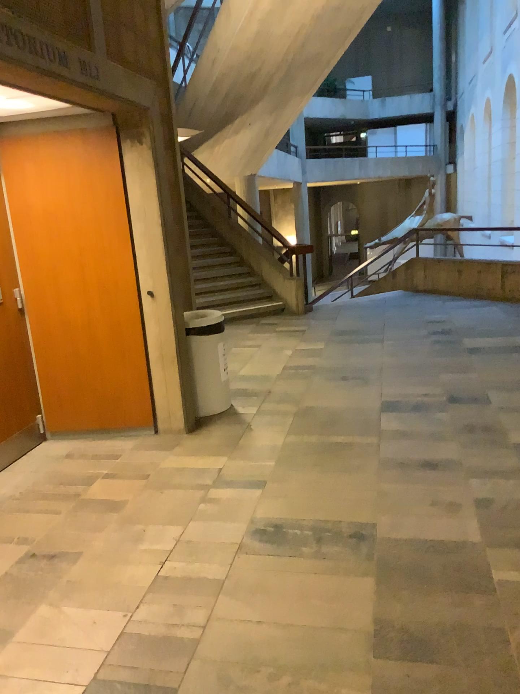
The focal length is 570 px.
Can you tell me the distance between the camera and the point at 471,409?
153 inches

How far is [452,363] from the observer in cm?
488

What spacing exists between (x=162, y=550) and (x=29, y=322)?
198 cm

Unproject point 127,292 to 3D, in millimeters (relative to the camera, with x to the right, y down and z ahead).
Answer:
(-866, -306, 3783)

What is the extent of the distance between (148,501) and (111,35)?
9.63 ft

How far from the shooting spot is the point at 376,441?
3545 mm

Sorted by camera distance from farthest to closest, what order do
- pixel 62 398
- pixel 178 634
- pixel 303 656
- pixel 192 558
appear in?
pixel 62 398 → pixel 192 558 → pixel 178 634 → pixel 303 656

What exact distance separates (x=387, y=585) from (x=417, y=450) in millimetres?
1263

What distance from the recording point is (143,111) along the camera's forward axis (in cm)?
338

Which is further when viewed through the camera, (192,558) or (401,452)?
(401,452)

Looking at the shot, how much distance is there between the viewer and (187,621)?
2.13m

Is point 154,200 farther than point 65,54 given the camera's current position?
Yes

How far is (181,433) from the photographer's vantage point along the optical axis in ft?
12.9

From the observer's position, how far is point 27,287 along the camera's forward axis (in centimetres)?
380

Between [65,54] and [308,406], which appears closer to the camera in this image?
[65,54]

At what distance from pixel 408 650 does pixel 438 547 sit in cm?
61

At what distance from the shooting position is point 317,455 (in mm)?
3424

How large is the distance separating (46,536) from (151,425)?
4.20 feet

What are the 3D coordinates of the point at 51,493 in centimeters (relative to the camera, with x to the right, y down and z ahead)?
(-116, 86, 321)

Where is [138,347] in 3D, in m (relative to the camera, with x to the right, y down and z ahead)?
(-0.81, 0.05, 3.87)

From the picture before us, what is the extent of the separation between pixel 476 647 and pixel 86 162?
327 centimetres

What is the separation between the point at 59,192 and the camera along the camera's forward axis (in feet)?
12.0

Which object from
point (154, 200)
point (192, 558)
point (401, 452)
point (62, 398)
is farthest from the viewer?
point (62, 398)
